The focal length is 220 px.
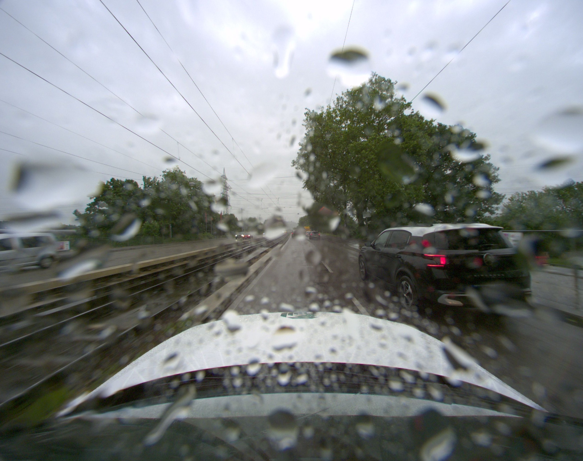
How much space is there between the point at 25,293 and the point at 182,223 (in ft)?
123

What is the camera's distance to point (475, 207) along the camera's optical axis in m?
27.3

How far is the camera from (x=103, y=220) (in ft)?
125

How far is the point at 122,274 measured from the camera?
896 cm

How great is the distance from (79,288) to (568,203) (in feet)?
229

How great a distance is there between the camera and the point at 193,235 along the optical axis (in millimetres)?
45794

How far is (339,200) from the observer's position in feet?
142

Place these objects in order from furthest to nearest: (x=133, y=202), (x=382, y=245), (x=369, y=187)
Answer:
(x=133, y=202) → (x=369, y=187) → (x=382, y=245)

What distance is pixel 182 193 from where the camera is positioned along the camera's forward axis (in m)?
42.7

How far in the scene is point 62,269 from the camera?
10600mm

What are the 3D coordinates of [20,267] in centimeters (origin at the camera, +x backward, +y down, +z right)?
(-996, 173, -1258)

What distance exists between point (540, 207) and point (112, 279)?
2398 inches

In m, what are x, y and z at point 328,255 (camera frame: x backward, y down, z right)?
(-13.42, 1.60, 2.00)

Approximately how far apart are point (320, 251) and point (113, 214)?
110 ft

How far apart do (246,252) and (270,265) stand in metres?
7.49

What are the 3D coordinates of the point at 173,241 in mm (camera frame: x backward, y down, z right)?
(-38509, 2136, -21607)

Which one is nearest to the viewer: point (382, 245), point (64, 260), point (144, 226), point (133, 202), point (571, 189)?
point (382, 245)

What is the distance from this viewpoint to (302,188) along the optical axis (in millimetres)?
31379

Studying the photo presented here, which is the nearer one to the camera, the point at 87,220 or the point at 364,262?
the point at 364,262

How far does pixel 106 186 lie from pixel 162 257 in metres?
30.5

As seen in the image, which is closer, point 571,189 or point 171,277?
point 171,277

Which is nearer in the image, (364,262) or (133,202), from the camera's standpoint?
(364,262)

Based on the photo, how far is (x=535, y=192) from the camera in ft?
152
